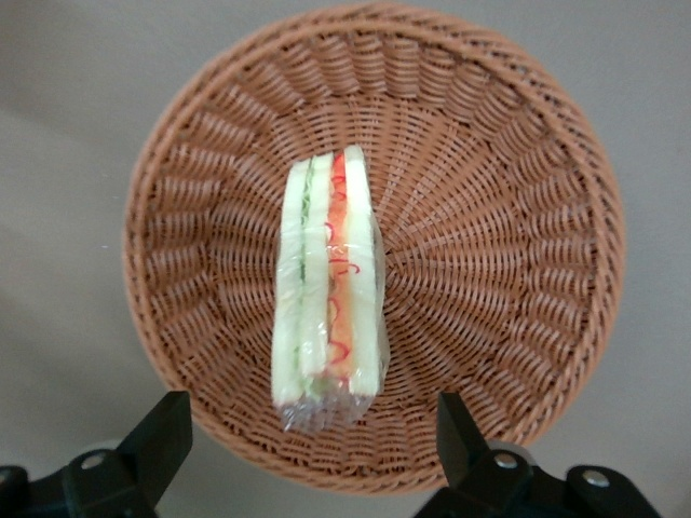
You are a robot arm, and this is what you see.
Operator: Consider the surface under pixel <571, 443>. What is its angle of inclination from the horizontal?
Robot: 0 deg.
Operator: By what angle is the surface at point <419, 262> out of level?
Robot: 3 deg.
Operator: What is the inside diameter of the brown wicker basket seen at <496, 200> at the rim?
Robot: 27.5 cm.
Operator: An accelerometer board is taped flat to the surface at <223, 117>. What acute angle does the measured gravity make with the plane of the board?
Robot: 29 deg.
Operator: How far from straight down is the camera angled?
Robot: 11 deg.
